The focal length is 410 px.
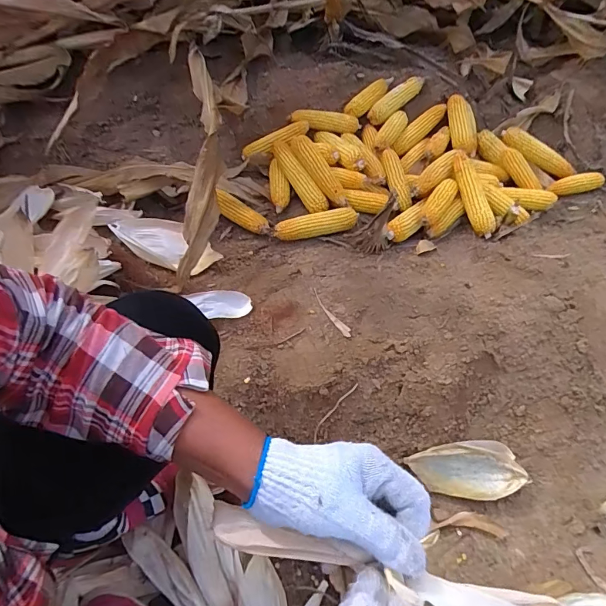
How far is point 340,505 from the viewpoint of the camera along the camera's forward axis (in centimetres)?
27.2

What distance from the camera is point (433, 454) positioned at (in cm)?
75.1

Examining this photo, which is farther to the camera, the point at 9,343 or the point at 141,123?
the point at 141,123

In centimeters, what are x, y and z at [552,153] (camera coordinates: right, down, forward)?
(69.6, -41.6, 114.6)

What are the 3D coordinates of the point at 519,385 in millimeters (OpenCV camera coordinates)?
(418, 159, 795)

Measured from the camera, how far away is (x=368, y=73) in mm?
1176

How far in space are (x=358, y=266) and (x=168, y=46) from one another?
760mm

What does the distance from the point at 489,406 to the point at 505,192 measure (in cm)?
54.1

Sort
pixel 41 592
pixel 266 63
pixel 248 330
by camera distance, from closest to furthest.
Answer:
pixel 41 592, pixel 248 330, pixel 266 63

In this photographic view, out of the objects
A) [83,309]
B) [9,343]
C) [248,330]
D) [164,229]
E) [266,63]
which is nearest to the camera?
[9,343]

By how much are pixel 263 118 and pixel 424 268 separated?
59.7 cm

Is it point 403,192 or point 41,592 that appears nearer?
point 41,592

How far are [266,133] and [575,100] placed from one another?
903 millimetres

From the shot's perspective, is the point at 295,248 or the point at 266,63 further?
the point at 266,63

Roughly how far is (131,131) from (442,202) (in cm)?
80.3

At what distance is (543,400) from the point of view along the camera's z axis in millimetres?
795

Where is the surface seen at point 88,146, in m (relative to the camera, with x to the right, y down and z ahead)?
(-0.550, -0.402, 1.057)

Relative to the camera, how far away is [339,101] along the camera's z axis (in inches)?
45.87

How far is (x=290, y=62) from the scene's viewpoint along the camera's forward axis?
1243 millimetres

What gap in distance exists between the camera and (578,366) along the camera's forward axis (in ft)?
2.587

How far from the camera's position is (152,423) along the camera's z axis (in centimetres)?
29.7

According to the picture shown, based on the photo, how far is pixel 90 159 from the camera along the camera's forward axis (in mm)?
1049

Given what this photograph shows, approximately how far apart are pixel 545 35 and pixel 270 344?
4.892 feet
